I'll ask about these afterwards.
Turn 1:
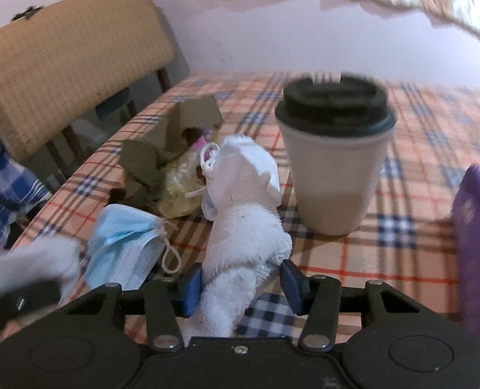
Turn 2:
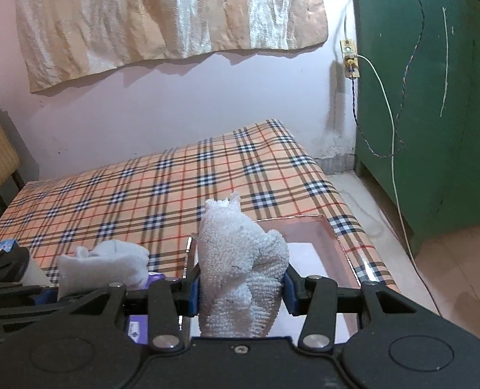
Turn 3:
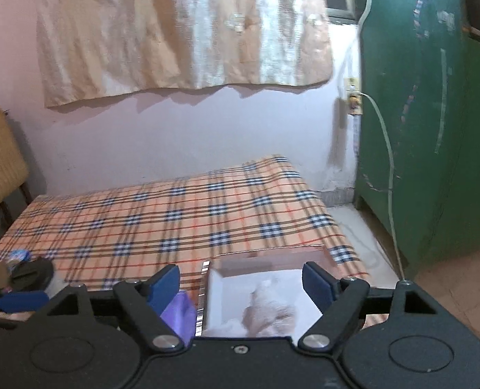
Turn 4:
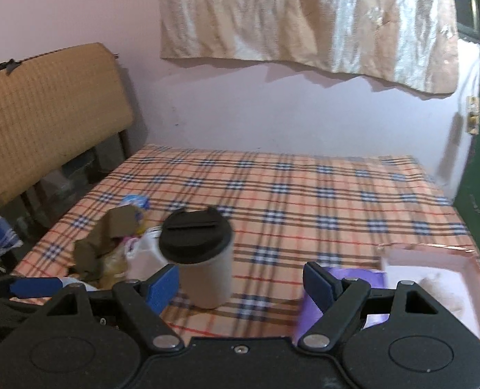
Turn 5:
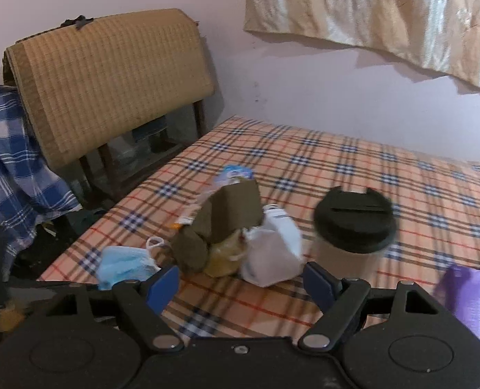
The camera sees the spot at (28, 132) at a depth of 55.2 cm.
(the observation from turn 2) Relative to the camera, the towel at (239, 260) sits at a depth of 10.5 cm.
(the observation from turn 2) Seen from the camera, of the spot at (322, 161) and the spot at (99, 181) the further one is the spot at (322, 161).
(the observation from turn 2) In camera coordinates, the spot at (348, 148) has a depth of 113.5 cm.
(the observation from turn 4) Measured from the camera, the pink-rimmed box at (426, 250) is 31.5 cm away.
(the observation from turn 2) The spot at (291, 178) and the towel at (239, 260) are 37.1 cm apart.
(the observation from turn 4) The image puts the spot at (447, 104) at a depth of 75.9 cm.
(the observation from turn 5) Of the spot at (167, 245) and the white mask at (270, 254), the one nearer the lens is the white mask at (270, 254).
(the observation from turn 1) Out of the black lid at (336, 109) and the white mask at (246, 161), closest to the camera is the black lid.
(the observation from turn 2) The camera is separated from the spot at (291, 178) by 45.9 cm.
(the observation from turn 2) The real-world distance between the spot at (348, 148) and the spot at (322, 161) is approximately 14.9 cm.
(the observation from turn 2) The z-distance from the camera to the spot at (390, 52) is 63.4 cm.
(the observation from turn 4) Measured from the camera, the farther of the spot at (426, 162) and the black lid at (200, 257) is the spot at (426, 162).
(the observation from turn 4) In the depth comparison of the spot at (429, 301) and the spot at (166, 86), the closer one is the spot at (429, 301).
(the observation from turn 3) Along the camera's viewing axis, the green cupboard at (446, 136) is 50.5 cm out.
